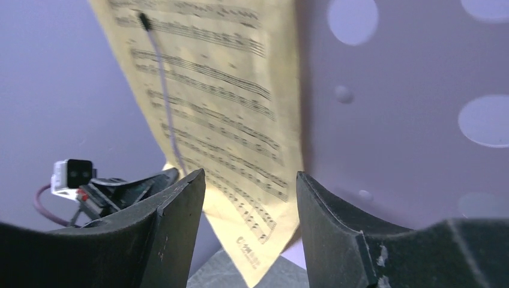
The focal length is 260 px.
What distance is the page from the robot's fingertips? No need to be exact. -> roughly 77 millimeters
